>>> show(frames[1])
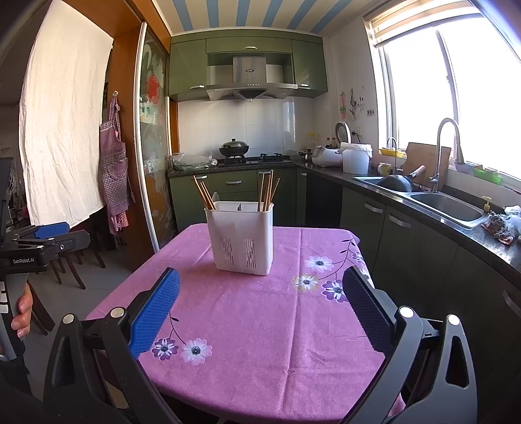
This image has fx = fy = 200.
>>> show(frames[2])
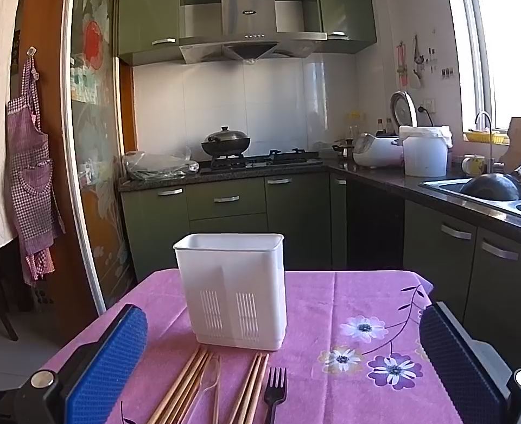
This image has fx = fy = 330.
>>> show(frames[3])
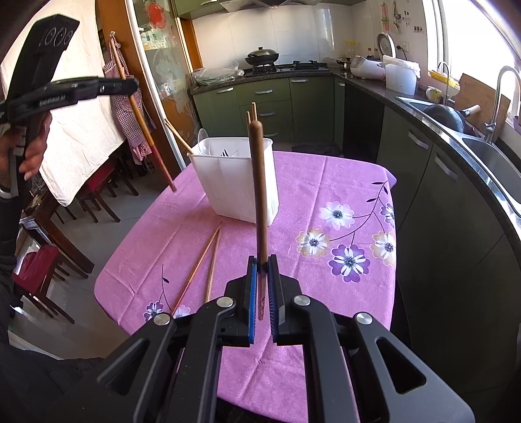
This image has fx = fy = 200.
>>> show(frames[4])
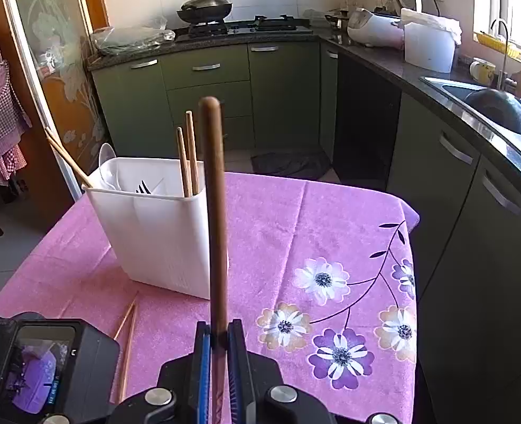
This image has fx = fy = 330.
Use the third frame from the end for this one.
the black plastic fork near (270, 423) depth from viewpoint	31 centimetres
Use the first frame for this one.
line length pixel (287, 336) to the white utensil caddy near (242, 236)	22 centimetres
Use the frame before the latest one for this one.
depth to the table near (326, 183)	45 centimetres
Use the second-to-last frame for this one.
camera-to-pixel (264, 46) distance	155 centimetres
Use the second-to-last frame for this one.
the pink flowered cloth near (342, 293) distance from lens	27 centimetres
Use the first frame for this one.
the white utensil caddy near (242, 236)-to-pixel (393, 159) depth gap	82 centimetres
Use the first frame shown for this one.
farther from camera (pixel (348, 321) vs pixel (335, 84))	pixel (335, 84)
